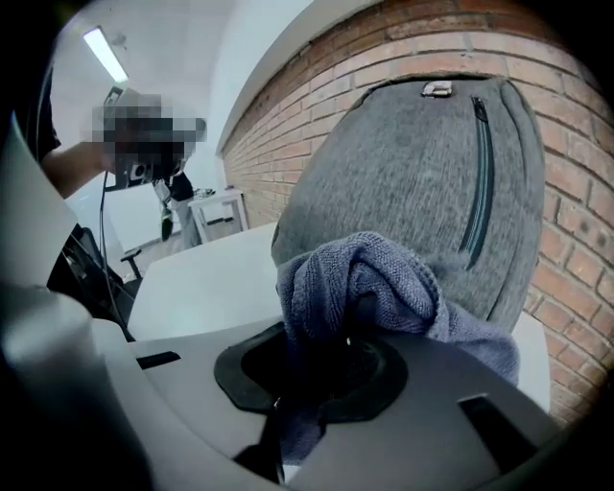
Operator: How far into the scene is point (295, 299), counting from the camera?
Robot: 3.1 inches
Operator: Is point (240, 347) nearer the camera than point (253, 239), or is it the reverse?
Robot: point (240, 347)
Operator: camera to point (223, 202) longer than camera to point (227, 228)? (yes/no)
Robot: no
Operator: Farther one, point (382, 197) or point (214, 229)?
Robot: point (214, 229)
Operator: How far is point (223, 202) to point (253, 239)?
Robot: 54.4 inches
